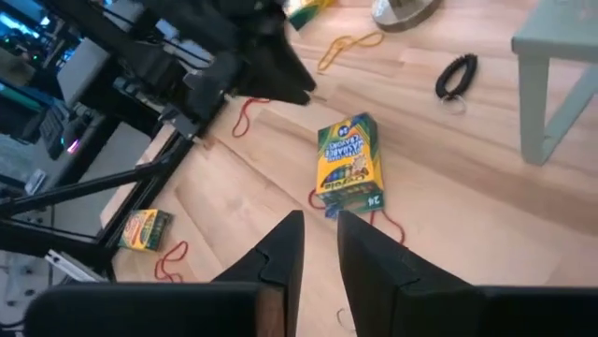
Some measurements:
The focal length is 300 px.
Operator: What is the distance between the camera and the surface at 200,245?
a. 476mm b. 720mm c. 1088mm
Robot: a
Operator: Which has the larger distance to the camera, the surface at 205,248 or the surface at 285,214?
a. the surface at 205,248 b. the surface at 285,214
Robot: a
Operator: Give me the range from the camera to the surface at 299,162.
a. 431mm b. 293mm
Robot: a
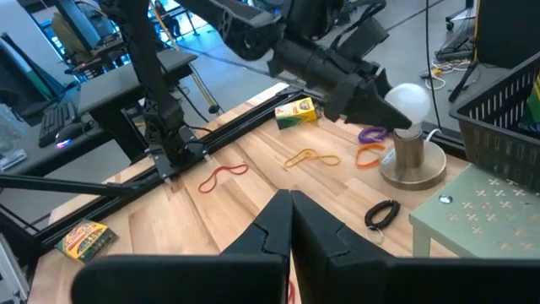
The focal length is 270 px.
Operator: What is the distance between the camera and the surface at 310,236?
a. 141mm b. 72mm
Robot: b
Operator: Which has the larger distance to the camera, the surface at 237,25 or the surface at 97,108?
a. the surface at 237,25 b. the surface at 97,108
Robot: b
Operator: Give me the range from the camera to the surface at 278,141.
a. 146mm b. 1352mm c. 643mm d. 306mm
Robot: c
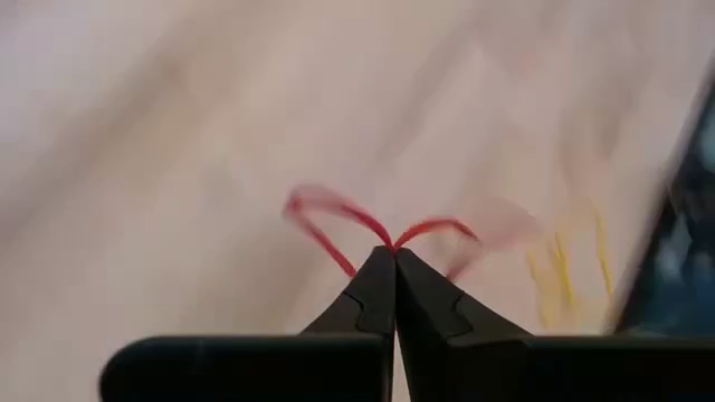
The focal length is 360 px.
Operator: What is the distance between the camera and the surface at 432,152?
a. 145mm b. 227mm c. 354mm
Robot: b
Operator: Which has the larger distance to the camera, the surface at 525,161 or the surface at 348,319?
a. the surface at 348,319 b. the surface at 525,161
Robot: b
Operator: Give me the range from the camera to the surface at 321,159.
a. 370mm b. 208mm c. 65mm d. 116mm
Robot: b
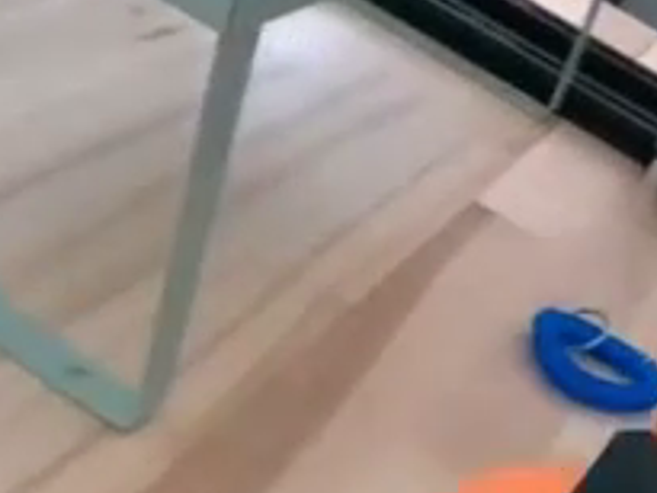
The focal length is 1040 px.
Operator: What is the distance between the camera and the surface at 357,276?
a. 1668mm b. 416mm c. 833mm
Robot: b
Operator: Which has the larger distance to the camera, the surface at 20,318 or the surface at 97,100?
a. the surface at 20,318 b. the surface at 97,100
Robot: b
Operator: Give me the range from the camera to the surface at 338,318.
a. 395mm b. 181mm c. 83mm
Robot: a
